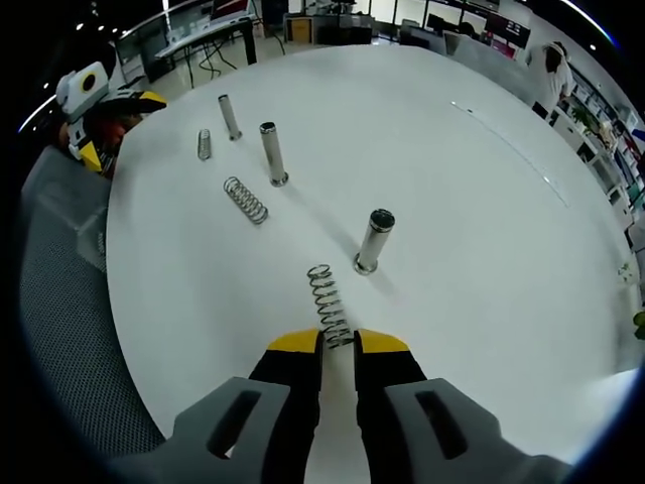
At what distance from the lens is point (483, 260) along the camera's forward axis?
143 mm

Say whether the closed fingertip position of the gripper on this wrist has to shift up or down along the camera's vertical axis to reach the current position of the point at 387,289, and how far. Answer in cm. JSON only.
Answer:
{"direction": "up", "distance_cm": 2.9}

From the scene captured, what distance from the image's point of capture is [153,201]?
177 millimetres

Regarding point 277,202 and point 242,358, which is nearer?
point 242,358

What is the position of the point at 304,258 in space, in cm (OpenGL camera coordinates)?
(-1.8, -1.3, -14.6)

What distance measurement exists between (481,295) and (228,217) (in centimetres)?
21.1

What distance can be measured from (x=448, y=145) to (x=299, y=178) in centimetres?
18.6

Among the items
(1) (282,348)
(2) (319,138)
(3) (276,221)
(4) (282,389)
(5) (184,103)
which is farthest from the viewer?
(5) (184,103)

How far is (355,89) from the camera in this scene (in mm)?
286

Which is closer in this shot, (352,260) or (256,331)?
(256,331)

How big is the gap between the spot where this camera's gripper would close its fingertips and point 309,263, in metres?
0.05

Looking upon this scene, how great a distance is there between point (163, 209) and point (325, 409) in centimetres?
22.7

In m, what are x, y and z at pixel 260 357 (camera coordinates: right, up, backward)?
(-0.043, -0.073, -0.113)

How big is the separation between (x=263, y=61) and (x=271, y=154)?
0.52 meters

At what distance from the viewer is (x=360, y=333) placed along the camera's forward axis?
0.11 metres

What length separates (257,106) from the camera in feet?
0.85

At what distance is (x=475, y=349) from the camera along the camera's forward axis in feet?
0.36

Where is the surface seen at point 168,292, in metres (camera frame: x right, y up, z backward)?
(-0.129, -0.043, -0.131)

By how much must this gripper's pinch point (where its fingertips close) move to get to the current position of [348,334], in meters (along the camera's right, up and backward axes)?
(0.007, 0.004, 0.005)

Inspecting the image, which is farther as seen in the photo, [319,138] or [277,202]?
[319,138]

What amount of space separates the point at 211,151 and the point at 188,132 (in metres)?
0.10

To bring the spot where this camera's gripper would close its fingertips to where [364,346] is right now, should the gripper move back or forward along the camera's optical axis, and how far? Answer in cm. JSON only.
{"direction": "back", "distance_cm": 3.3}

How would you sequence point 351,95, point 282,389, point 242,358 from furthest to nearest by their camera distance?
point 351,95, point 242,358, point 282,389

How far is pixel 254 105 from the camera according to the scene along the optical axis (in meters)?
0.26

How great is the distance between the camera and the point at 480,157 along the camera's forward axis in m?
0.21

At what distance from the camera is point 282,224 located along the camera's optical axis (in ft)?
0.52
